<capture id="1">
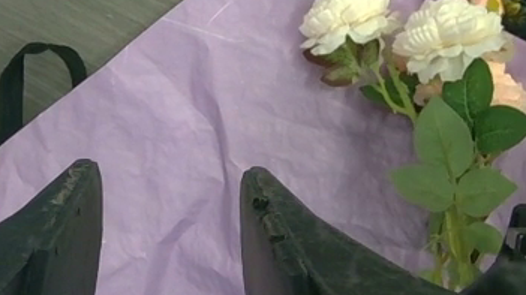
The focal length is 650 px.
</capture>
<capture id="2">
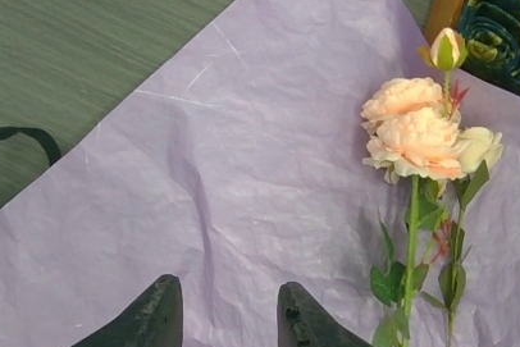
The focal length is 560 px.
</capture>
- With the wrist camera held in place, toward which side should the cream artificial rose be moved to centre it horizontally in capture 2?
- left
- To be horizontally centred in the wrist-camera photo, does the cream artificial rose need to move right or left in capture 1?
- left
